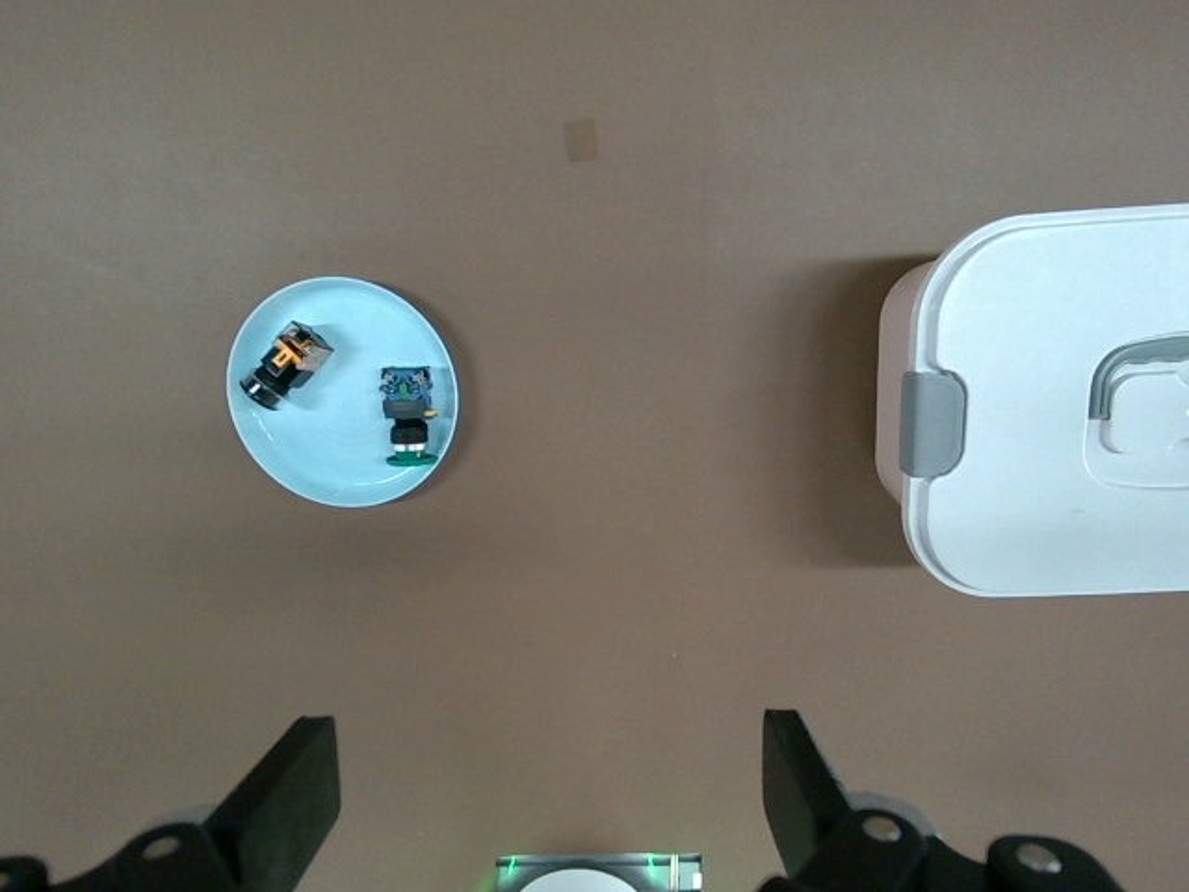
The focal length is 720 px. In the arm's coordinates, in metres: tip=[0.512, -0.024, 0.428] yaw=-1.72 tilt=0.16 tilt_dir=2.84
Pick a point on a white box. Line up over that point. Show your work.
White box: at (1041, 398)
Spot straight below the gripper: (599, 399)
Offset right in the image ≈ 0.268 m
Offset up in the image ≈ 0.022 m
Image right, in the arm's axes = (cos(yaw), sin(yaw)) = (cos(-1.72), sin(-1.72)) = (-0.149, -0.989)
Image up, in the arm's axes = (-sin(yaw), cos(yaw)) = (0.989, -0.149)
Move = offset right * image right + offset up * image up = 0.268 * (-0.149, -0.989) + 0.022 * (0.989, -0.149) = (-0.018, -0.268) m
Target = tip + move = (0.512, -0.024) + (-0.018, -0.268) = (0.494, -0.292) m
Distance to move = sqrt((-0.018)^2 + (-0.268)^2) = 0.269 m
Lined up to begin with (within 0.02 m)? 0.269 >= 0.02, so no
